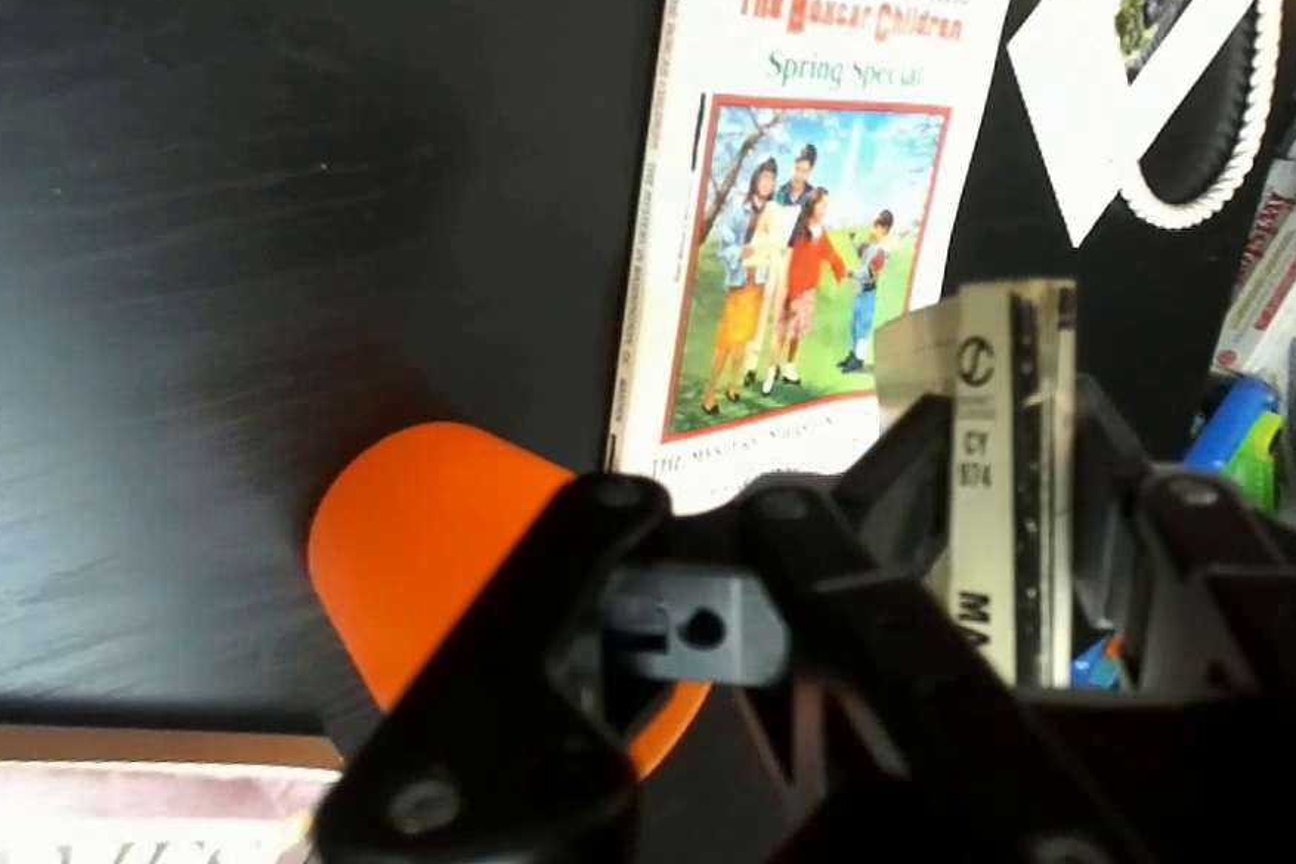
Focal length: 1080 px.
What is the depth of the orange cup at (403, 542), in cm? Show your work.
Physical size ~ 5.7 cm
Endpoints: (336, 628), (489, 433)
Size in the image = sqrt((489 - 336)**2 + (628 - 433)**2) = 248 px
Distance from the camera = focal length * physical size / size in the image = 1080 * 5.7 / 248 = 24.8 cm
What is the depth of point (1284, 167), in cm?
104.6
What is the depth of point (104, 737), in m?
0.25
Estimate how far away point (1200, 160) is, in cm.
56.7
